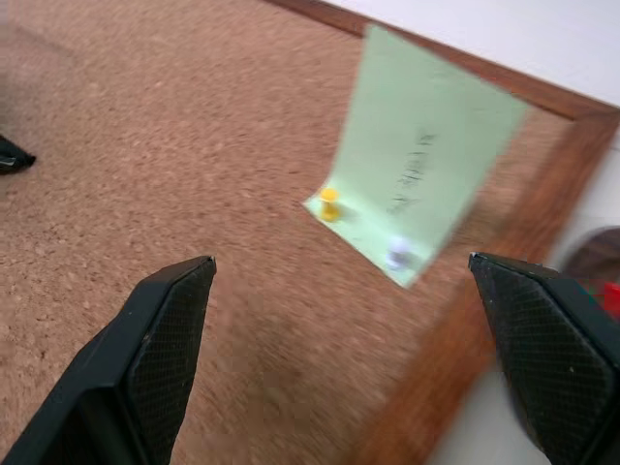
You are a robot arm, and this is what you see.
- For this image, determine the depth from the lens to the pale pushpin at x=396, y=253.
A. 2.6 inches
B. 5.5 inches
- B.
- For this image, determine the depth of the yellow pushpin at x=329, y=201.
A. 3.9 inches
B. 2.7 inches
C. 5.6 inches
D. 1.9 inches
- C.
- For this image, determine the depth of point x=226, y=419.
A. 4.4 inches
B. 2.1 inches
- A.
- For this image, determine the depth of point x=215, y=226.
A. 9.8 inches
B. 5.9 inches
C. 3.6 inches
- B.
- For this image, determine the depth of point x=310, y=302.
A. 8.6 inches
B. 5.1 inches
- B.
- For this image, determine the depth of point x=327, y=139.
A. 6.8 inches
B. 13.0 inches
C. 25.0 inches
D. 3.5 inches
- A.
